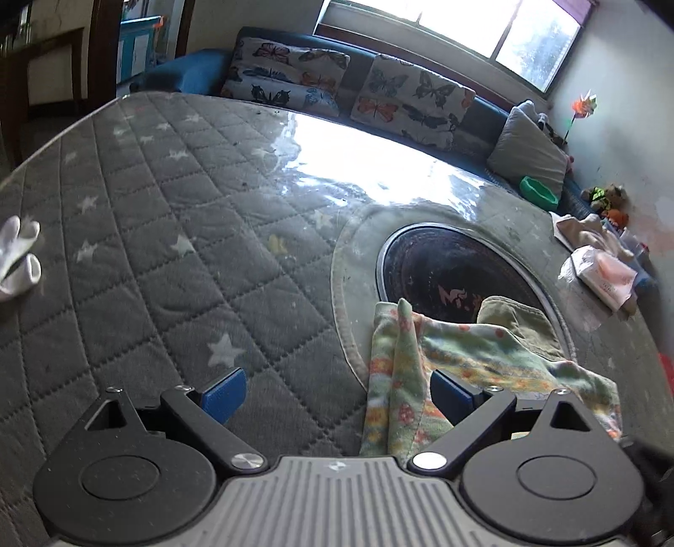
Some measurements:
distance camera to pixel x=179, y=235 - 0.23 meters.
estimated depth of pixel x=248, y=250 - 0.24 meters.
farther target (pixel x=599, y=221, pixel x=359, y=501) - Pixel x=599, y=221.
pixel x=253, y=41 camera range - 1.22 meters.
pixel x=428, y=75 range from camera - 1.36 meters.
